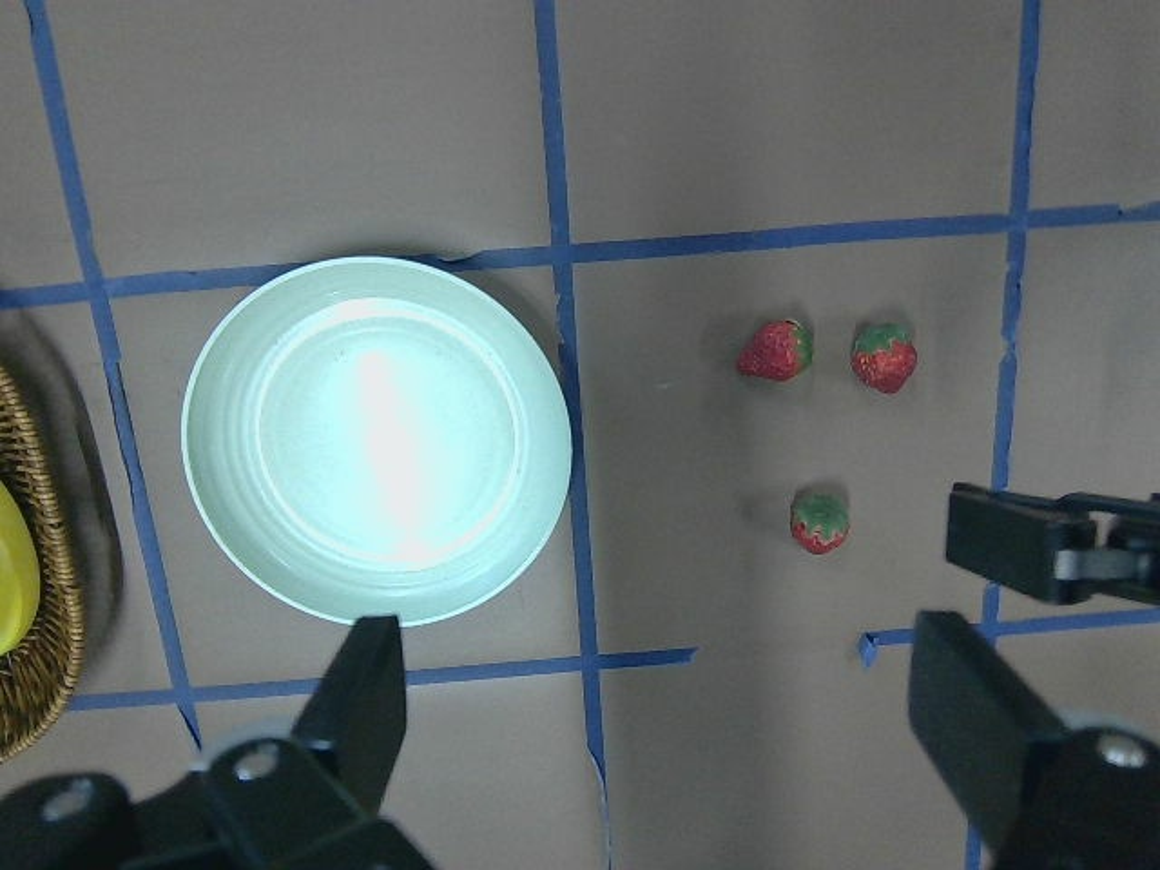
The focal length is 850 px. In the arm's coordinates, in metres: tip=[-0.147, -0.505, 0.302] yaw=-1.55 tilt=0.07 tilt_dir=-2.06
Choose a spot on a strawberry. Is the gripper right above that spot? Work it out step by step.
Strawberry: pixel (780, 352)
Where the gripper would land: (595, 371)
Gap right in the picture: about 0.092 m
Gap up in the picture: about 0.011 m
Picture right, in the arm's axes = (cos(yaw), sin(yaw)) = (cos(-1.55), sin(-1.55)) = (0.021, -1.000)
Picture up, in the arm's axes = (-sin(yaw), cos(yaw)) = (1.000, 0.021)
Move = gap right * picture right + gap up * picture up = 0.092 * (0.021, -1.000) + 0.011 * (1.000, 0.021) = (0.013, -0.092) m
Target = tip + move = (-0.147, -0.505) + (0.013, -0.092) = (-0.134, -0.597) m
Length of the move = sqrt(0.013^2 + (-0.092)^2) = 0.093 m
Lined up (within 0.02 m)? 0.093 >= 0.02, so no
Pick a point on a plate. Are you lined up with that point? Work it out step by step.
Plate: pixel (376, 443)
Where the gripper would land: (595, 371)
Gap right in the picture: about -0.118 m
Gap up in the picture: about -0.035 m
Picture right, in the arm's axes = (cos(yaw), sin(yaw)) = (cos(-1.55), sin(-1.55)) = (0.021, -1.000)
Picture up, in the arm's axes = (-sin(yaw), cos(yaw)) = (1.000, 0.021)
Move = gap right * picture right + gap up * picture up = -0.118 * (0.021, -1.000) + (-0.035) * (1.000, 0.021) = (-0.037, 0.117) m
Target = tip + move = (-0.147, -0.505) + (-0.037, 0.117) = (-0.184, -0.388) m
Length of the move = sqrt((-0.037)^2 + 0.117^2) = 0.123 m
Lined up (within 0.02 m)? 0.123 >= 0.02, so no
